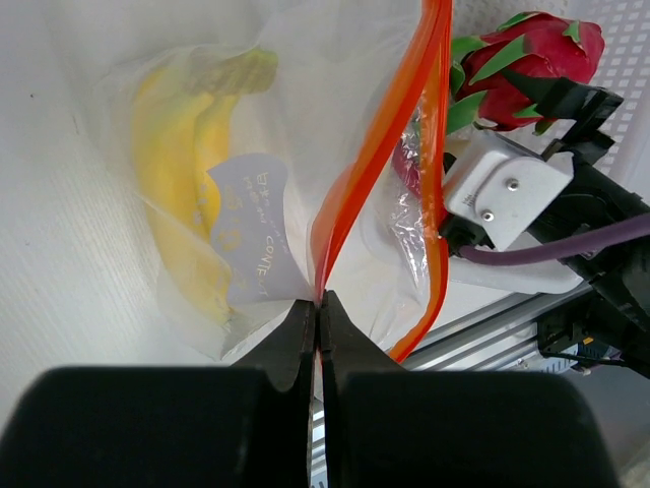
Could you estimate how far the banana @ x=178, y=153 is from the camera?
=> About 315 mm.
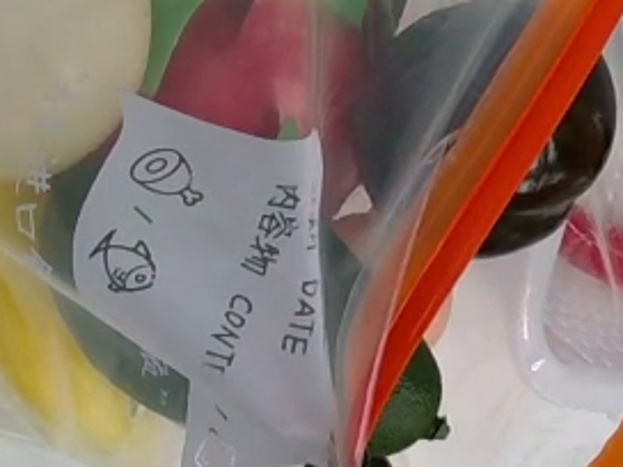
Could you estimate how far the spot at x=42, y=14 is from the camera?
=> About 237 mm.
